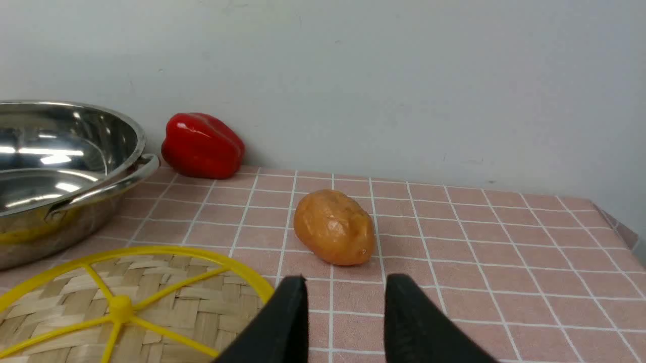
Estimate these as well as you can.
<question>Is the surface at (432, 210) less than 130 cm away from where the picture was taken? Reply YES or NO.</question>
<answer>YES</answer>
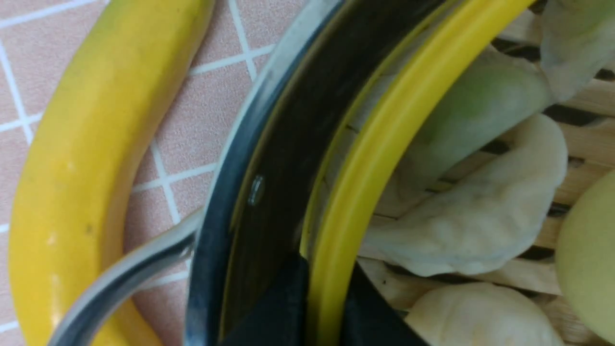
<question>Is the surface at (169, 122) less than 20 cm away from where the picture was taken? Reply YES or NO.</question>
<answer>YES</answer>
